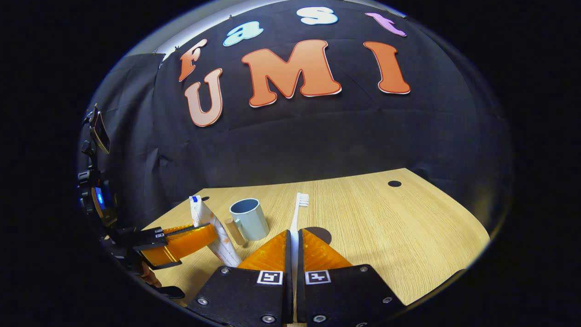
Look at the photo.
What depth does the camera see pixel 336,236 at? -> Around 262 mm
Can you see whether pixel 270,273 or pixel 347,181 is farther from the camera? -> Pixel 347,181
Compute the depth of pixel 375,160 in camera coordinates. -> Around 507 mm
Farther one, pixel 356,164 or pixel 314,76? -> Pixel 356,164
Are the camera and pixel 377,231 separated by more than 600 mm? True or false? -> False
